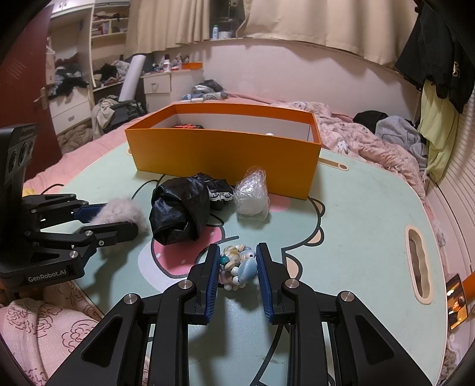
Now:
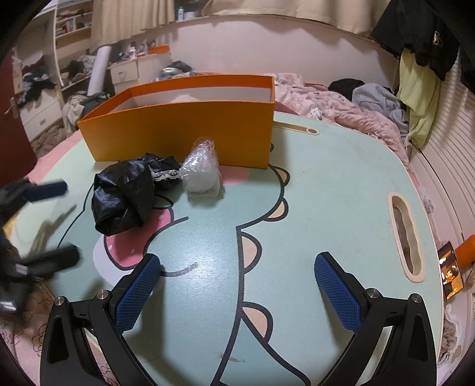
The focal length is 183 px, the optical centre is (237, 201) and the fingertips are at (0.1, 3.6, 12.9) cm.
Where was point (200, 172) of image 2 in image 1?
[255, 198]
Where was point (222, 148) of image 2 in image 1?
[269, 178]
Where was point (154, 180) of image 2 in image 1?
[211, 200]
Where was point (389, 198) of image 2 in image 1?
[406, 231]
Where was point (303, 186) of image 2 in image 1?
[336, 217]
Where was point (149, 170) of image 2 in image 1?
[207, 190]
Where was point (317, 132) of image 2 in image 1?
[347, 168]
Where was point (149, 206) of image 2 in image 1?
[204, 222]
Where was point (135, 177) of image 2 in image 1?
[196, 194]
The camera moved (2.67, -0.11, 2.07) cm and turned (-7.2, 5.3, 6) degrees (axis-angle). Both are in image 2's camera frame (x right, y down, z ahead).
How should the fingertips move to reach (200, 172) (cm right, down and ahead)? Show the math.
Same point in image 1: (255, 198)
Lens distortion: small
Without the rotation = (255, 198) rotated by (7.2, -5.3, -6) degrees = (236, 174)
Shift in x = 236 - 200 = 36 px
Pixels from centre = 236 - 237 = -1 px
Depth = (focal length * move right - pixels from centre * move ahead) / shift = (183 * 2.67 - (-1) * 2.07) / 36 = (488.61 - (-2.07)) / 36 = 490.68 / 36 = 13.6 cm
Right of the camera = (x - centre x) * depth / focal length = (200 - 237) * 13.6 / 183 = -2.7 cm
Down from the camera = (y - centre y) * depth / focal length = (172 - 201) * 13.6 / 183 = -2.2 cm
Offset = (right, down, depth) - fingertips = (-2.7, -2.2, 13.6) - (0.1, 3.6, 12.9) = (-2.8, -5.8, 0.7) cm
Between the fingers? no
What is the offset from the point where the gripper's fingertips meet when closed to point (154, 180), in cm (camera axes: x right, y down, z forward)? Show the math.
Same point in image 1: (211, 200)
Lens distortion: too large to triangulate
Depth ~ 13.6 cm
Right of the camera ~ -6.7 cm
Down from the camera ~ -1.7 cm
Offset = (right, down, depth) - fingertips = (-6.7, -1.7, 13.6) - (0.1, 3.6, 12.9) = (-6.8, -5.3, 0.7) cm
Between the fingers? no
